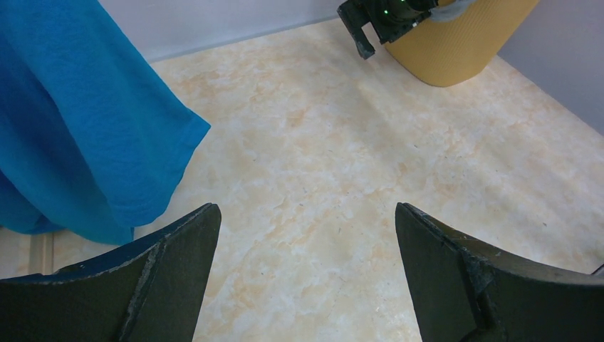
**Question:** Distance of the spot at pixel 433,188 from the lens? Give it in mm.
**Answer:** 506

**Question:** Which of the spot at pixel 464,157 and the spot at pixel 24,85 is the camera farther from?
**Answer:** spot at pixel 464,157

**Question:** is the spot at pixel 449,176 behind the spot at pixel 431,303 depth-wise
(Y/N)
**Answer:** Y.

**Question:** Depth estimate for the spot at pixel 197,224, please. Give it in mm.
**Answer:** 120

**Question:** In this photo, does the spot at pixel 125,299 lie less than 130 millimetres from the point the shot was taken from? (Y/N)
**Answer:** Y.

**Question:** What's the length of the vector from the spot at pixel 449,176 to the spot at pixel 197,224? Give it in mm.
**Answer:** 494

